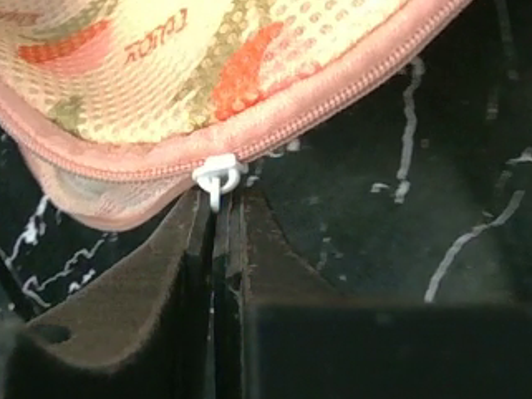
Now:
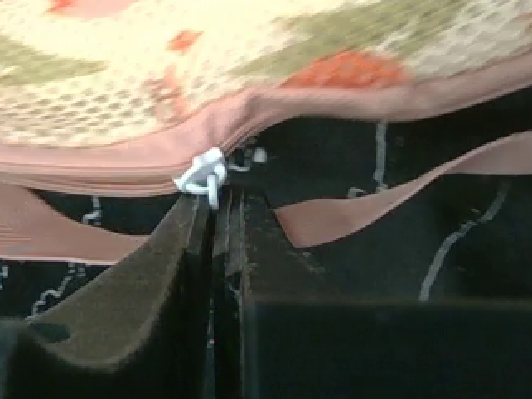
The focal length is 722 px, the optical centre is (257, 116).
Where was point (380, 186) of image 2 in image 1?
[403, 183]
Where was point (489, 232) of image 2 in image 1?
[499, 236]
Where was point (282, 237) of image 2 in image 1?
on the gripper
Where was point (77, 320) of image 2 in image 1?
on the gripper
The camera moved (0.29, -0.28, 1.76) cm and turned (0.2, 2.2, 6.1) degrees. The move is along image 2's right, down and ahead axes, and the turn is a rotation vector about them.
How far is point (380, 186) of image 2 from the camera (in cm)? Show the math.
In image 1: (403, 183)
Lens distortion: small
Corrected for the turn = (403, 183) rotated by (-0.2, -2.2, -6.1) degrees = (381, 171)
Parallax in y = 171 - 186 = -15 px
Pixels from centre = 171 - 116 = 55 px
Depth = (focal length * move down - pixels from centre * move ahead) / parallax = (722 * (-0.28) - 55 * 1.76) / (-15) = (-202.16 - 96.8) / (-15) = -298.96 / (-15) = 19.9 cm
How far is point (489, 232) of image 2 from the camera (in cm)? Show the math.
In image 1: (499, 236)
Lens distortion: small
Corrected for the turn = (499, 236) rotated by (-0.2, -2.2, -6.1) degrees = (480, 212)
Parallax in y = 212 - 232 = -20 px
Pixels from centre = 212 - 116 = 96 px
Depth = (focal length * move down - pixels from centre * move ahead) / parallax = (722 * (-0.28) - 96 * 1.76) / (-20) = (-202.16 - 168.96) / (-20) = -371.12 / (-20) = 18.6 cm
